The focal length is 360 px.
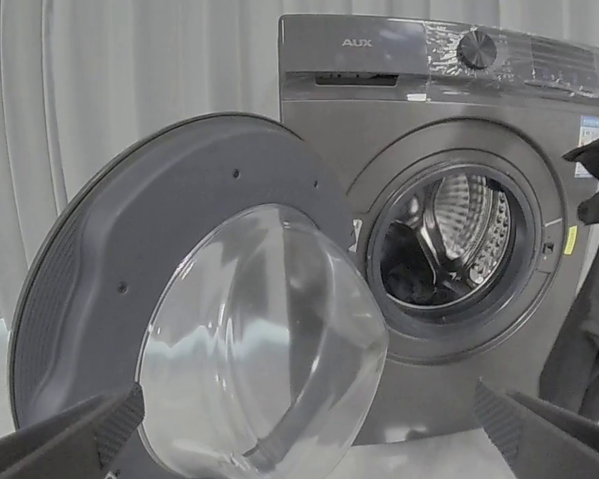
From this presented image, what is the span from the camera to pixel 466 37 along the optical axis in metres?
0.444

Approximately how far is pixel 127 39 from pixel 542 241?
1.060m

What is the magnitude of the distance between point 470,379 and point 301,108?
0.630m

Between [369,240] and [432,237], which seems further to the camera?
[432,237]

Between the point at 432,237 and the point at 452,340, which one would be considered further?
the point at 432,237

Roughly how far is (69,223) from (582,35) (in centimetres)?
138.6

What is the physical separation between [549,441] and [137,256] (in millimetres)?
235

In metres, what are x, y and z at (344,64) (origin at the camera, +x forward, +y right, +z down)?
(0.458, 0.063, -0.244)

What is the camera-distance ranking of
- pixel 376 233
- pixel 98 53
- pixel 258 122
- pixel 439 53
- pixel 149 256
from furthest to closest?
pixel 98 53 > pixel 376 233 > pixel 439 53 > pixel 258 122 > pixel 149 256

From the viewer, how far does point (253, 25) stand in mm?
852

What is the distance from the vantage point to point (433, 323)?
0.639 m

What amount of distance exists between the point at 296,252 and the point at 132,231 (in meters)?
0.168

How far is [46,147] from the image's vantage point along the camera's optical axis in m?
0.858

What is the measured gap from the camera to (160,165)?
233 millimetres

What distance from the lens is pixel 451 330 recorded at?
2.092 ft

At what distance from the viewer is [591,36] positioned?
0.817 meters

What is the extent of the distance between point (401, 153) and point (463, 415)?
23.80 inches

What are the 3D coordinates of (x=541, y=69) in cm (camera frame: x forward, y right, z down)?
(46.5, 39.5, -26.9)

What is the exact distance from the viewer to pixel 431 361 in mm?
658

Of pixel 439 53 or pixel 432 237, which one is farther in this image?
pixel 432 237

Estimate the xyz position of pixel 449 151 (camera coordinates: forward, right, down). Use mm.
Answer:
(525, 240, -138)

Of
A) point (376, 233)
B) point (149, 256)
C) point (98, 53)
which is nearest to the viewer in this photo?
point (149, 256)

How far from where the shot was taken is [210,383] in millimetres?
262
